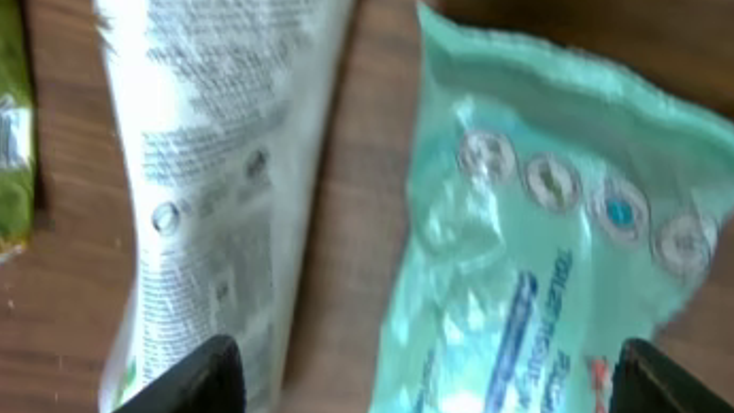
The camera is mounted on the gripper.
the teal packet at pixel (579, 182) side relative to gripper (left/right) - right
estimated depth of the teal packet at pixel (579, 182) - 13.9 cm
